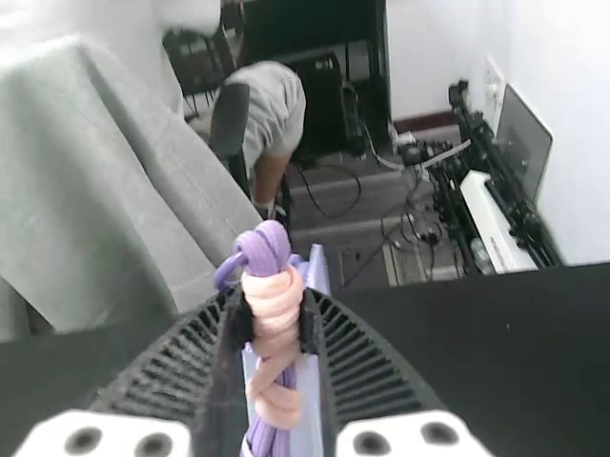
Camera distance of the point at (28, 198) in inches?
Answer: 20.1 in.
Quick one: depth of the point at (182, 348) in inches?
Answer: 3.8 in.
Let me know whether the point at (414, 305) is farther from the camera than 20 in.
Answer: No.
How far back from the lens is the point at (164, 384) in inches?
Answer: 3.4 in.
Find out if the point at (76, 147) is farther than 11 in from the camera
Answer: Yes.
